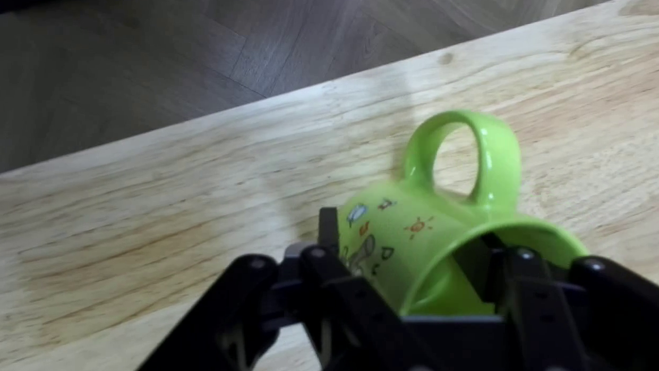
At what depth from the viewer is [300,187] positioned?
0.208 metres

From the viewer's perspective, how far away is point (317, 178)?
0.687 feet

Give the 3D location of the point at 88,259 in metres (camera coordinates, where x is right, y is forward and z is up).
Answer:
(-0.117, 0.190, -0.036)

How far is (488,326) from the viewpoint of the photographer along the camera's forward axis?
95mm

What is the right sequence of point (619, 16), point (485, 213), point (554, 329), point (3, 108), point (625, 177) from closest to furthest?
point (554, 329) → point (485, 213) → point (619, 16) → point (625, 177) → point (3, 108)

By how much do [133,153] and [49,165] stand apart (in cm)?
3.6

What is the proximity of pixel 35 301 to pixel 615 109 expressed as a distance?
1.127ft

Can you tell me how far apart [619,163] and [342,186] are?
0.189m

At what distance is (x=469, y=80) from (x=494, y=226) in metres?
0.112

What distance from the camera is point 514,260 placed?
0.395ft

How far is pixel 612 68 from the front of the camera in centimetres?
24.1

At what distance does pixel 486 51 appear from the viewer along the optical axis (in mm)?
219

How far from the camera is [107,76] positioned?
0.798 metres

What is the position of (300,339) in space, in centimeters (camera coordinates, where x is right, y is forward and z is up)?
(-1.7, 22.6, -8.9)

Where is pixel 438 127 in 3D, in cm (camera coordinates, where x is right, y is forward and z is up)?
(5.4, 19.3, 2.9)

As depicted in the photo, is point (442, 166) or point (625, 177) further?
point (625, 177)

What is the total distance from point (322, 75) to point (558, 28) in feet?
2.305

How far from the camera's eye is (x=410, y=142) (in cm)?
20.7

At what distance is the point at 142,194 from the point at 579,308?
18.4 cm

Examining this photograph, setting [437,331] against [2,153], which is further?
[2,153]

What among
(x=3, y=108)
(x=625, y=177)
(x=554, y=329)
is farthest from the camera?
(x=3, y=108)

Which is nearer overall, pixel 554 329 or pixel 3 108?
pixel 554 329

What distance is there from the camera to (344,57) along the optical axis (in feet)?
2.952
